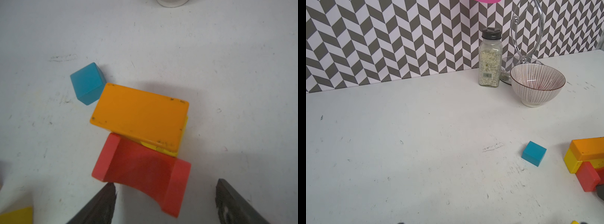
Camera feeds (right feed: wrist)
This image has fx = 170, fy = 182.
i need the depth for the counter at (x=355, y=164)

288 millimeters

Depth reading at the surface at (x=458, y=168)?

262 millimeters

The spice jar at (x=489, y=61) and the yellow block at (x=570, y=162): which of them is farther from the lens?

the spice jar

